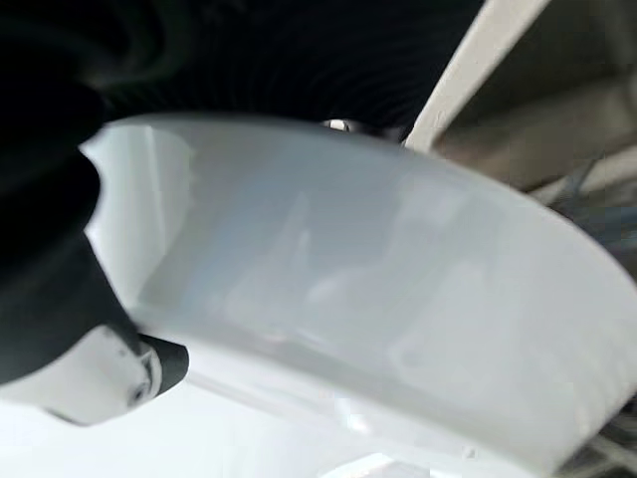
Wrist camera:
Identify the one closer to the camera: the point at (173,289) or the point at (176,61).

The point at (176,61) is nearer.

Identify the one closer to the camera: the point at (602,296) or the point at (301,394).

The point at (602,296) is nearer.

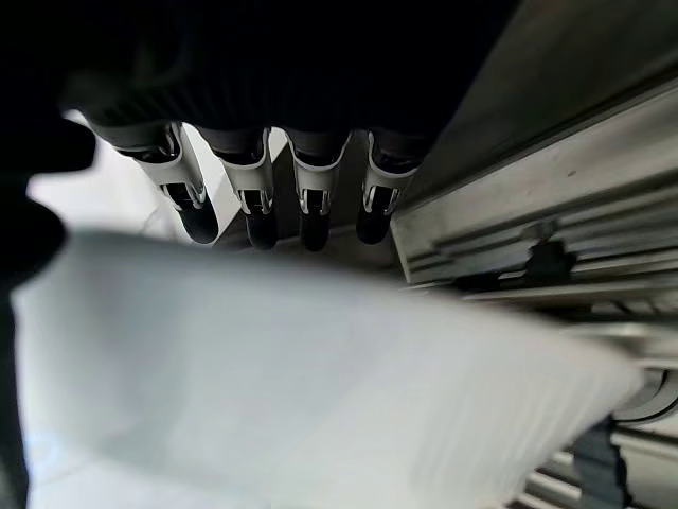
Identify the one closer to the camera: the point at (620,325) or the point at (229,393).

The point at (229,393) is nearer.

